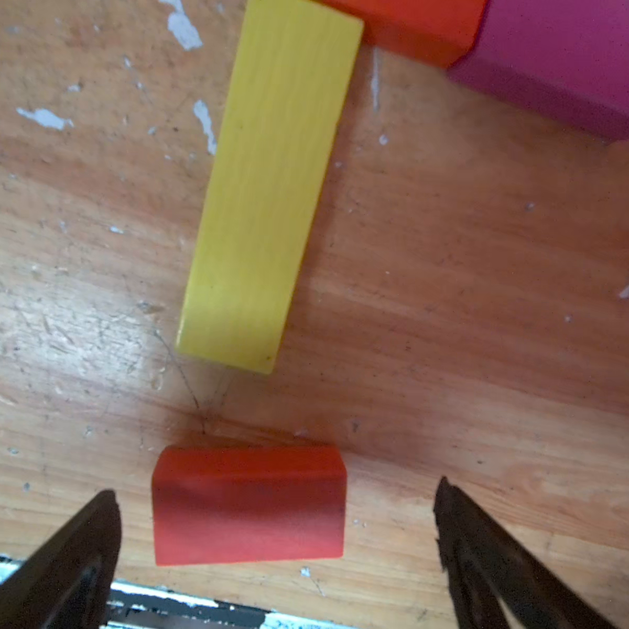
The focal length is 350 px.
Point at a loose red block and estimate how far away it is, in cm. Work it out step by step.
Position in the image: (249, 506)
Edges: (152, 503), (346, 495)
Apparent size = sqrt((346 - 152)^2 + (503 - 495)^2) = 194 px
True size: about 6.0 cm
Depth = focal length * true size / apparent size = 350 * 6.0 / 194 = 10.8 cm
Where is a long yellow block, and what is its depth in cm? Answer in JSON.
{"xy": [265, 191], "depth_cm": 9.2}
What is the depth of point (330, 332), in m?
0.116
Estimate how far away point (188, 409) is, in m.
0.118
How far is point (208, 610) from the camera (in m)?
0.137
